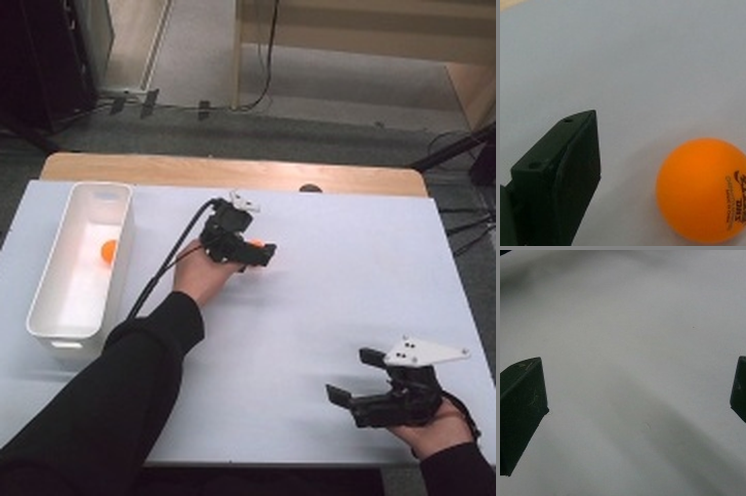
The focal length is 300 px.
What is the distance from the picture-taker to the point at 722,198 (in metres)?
0.10

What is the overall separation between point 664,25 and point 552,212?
148 millimetres

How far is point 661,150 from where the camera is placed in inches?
5.79

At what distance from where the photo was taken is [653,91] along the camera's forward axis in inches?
6.45

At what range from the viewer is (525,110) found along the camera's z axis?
0.17 m

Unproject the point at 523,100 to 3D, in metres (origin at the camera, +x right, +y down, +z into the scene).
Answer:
(-0.051, -0.012, 0.169)

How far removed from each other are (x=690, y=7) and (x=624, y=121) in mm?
94

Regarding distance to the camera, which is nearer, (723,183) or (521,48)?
(723,183)

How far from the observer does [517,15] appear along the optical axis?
19.9cm

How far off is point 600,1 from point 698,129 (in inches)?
4.33

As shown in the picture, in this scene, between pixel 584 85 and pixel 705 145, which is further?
pixel 584 85

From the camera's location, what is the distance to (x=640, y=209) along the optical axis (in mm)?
134

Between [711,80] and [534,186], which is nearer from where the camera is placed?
[534,186]

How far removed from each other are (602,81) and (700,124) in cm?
5.9

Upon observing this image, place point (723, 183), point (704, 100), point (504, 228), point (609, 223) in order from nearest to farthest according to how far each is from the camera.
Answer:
1. point (504, 228)
2. point (723, 183)
3. point (609, 223)
4. point (704, 100)

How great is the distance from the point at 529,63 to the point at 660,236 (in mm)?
120

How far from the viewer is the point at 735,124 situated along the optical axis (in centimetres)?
14.9

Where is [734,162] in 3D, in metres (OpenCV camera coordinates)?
(0.040, 0.014, 0.102)

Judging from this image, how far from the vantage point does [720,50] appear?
0.17 metres

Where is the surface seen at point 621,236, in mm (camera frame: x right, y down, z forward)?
(0, 49, 130)

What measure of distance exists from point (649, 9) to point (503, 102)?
104mm

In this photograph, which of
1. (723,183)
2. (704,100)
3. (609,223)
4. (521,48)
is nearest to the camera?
(723,183)

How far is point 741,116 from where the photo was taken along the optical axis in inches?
5.96
